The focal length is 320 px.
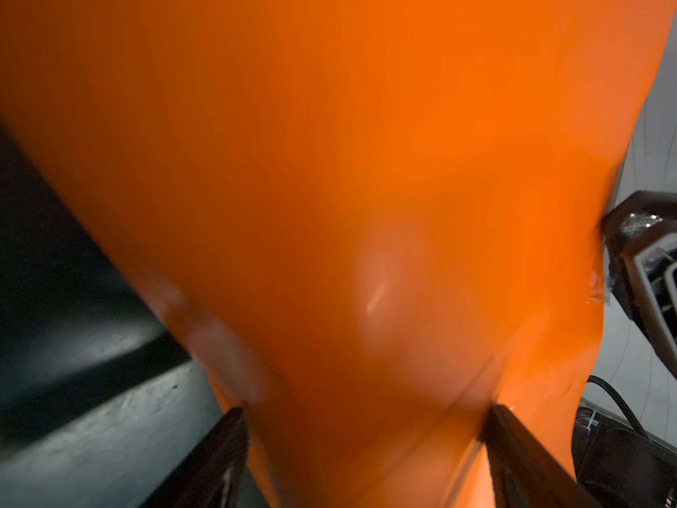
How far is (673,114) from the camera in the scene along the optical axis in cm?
41.7

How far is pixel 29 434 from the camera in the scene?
0.087 metres

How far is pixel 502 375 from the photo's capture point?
9.7 cm

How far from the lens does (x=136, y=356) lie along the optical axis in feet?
0.320

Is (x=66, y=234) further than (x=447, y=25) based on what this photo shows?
Yes

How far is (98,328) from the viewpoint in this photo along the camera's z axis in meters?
0.090

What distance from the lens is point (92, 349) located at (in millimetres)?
90

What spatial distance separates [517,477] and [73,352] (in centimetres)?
11.3

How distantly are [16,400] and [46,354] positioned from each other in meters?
0.011

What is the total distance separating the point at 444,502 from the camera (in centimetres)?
9.5

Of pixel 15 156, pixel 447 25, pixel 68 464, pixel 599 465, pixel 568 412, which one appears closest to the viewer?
pixel 447 25

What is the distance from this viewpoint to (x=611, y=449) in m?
0.354

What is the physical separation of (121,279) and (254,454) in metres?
0.056

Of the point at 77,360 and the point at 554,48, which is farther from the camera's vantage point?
the point at 77,360

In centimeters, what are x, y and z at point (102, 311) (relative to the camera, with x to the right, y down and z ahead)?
(-6.0, 1.4, 8.9)

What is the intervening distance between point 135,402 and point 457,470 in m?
0.096

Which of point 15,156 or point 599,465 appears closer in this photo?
point 15,156

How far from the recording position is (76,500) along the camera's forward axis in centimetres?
9.8

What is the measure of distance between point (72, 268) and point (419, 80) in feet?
0.288

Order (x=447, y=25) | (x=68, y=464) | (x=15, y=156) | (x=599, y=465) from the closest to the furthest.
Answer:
(x=447, y=25)
(x=15, y=156)
(x=68, y=464)
(x=599, y=465)

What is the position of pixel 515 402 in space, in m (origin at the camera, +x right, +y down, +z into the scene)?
(0.059, 0.046, 0.103)

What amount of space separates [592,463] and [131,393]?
48.1 centimetres

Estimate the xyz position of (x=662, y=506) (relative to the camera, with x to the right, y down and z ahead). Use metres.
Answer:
(0.329, 0.240, 0.305)
